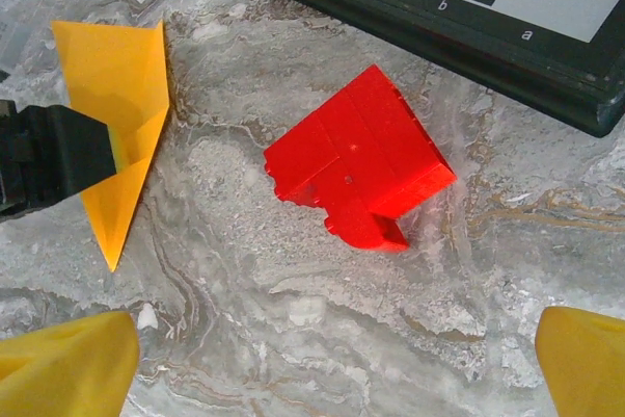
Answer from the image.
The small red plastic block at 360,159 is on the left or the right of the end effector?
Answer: right
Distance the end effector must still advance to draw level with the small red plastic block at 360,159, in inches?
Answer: 4
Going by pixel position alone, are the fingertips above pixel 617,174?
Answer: no
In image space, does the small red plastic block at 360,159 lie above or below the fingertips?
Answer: above
